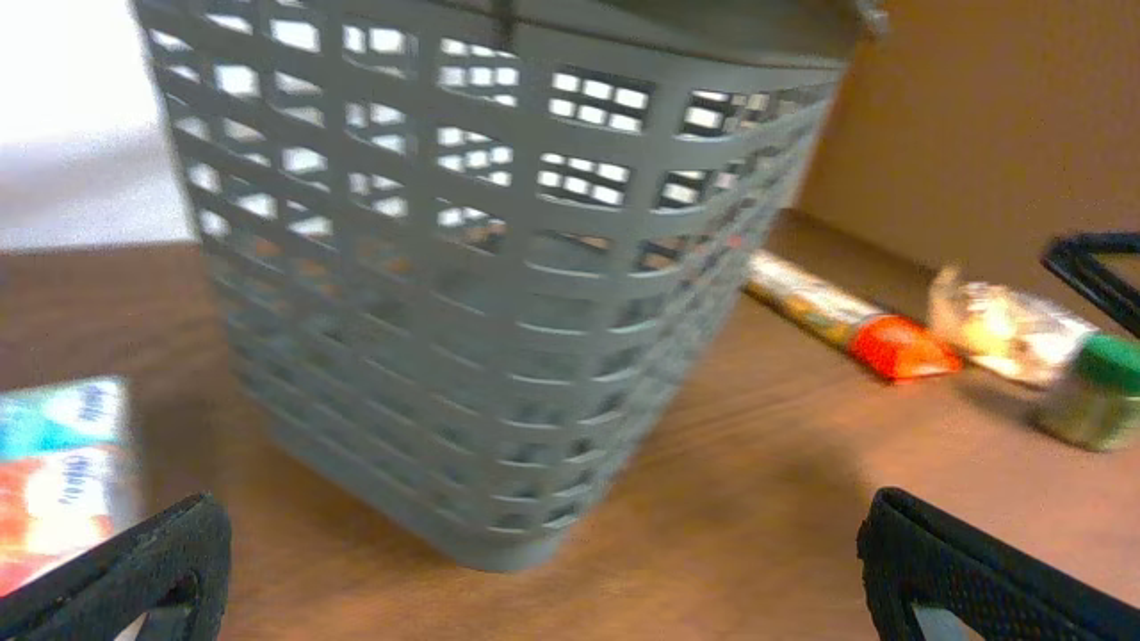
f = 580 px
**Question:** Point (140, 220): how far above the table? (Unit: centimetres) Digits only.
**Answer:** 1.9

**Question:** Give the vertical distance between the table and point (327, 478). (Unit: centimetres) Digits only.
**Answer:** 0.0

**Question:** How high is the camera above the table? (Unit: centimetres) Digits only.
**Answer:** 25.6

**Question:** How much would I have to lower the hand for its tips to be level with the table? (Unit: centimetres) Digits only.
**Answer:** 18.1

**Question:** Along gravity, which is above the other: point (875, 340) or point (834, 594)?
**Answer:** point (875, 340)

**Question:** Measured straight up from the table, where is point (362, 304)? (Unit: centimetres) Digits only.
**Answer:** 14.1

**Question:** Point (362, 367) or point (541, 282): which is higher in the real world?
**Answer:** point (541, 282)

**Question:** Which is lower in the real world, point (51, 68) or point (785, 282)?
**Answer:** point (785, 282)

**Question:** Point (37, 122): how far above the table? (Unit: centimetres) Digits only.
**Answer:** 10.0

